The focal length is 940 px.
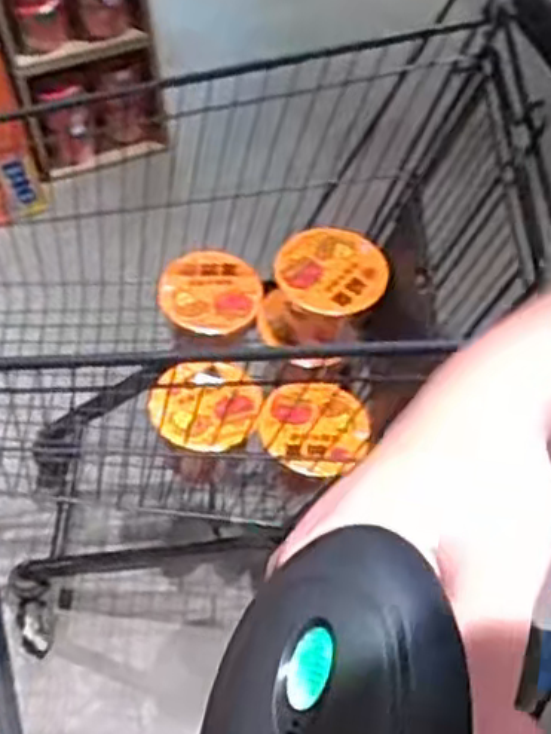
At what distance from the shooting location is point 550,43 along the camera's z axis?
1734 millimetres

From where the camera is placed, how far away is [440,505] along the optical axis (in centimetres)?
27.7

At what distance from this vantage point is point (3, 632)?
147.3 centimetres

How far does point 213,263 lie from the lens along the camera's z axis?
123.3 cm

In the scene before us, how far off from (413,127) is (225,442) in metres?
0.443

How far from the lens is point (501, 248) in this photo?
2.967 feet

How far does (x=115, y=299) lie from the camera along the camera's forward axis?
1310mm

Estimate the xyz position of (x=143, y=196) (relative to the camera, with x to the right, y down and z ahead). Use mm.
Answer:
(-252, -320, 1784)

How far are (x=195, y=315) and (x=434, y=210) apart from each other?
0.335 m

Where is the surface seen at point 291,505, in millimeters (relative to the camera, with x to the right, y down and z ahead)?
(20, 177, 1188)

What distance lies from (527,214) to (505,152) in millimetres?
120

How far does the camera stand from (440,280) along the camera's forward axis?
1.013 meters

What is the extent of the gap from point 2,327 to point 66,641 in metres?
0.539

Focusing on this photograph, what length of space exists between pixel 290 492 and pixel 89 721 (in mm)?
548

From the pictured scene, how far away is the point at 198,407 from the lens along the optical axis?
3.714ft

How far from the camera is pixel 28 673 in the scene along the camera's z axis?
1.472m

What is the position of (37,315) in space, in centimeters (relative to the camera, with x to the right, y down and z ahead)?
(-33.2, -7.0, 130.3)

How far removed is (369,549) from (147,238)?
1073 mm
